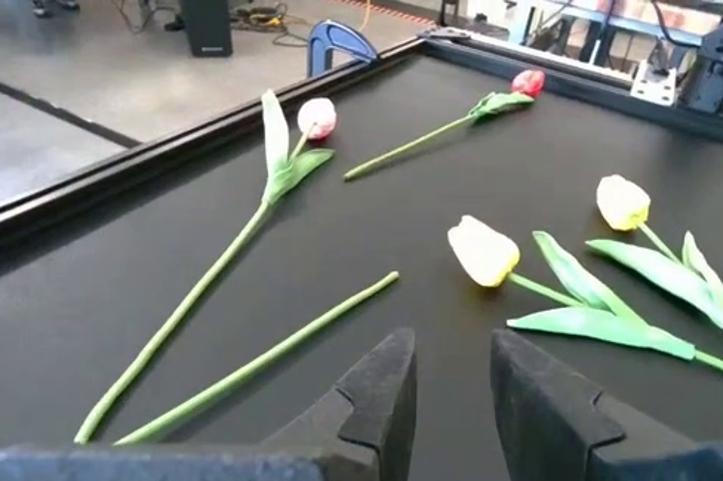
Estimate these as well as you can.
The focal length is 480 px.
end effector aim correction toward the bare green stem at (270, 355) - left by 81 mm / down by 63 mm
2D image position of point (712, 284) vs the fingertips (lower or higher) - higher
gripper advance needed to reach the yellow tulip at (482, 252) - 173 mm
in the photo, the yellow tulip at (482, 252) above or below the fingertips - above
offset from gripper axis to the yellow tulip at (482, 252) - right by 29 mm / down by 31 mm
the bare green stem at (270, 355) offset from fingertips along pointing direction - 108 mm
